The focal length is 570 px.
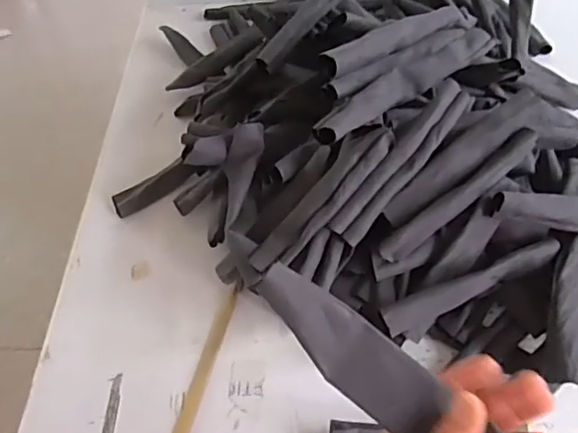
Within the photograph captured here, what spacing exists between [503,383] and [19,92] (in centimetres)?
232.1

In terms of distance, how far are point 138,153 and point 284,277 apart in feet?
1.664

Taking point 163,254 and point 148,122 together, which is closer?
point 163,254

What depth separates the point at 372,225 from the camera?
1.819 ft

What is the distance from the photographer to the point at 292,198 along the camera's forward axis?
1.878 ft

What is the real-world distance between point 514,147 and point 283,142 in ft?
0.908

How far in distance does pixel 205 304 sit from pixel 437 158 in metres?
0.297

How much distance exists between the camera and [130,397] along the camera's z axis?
587 mm

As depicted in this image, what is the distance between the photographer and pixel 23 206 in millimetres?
1822

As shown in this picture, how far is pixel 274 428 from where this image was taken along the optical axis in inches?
21.89

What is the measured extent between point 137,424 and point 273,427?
13.6cm

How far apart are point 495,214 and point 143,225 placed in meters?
0.417

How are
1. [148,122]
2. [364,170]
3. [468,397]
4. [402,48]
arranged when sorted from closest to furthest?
[468,397] → [364,170] → [402,48] → [148,122]

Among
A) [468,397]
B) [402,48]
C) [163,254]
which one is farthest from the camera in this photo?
[163,254]

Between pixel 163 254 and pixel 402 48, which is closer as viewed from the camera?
pixel 402 48

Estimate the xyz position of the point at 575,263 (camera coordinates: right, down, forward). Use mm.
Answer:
(271, 44, 542)

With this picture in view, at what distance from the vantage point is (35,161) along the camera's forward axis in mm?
1974

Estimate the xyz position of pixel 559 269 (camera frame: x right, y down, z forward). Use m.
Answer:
(0.257, 0.050, 0.544)

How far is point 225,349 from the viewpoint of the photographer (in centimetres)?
60.6

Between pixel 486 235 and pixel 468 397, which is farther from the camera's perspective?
pixel 486 235

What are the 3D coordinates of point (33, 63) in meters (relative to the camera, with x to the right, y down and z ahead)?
(-1.076, -0.647, 2.348)

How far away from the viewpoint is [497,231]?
578 millimetres

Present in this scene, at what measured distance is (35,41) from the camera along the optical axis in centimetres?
242.1
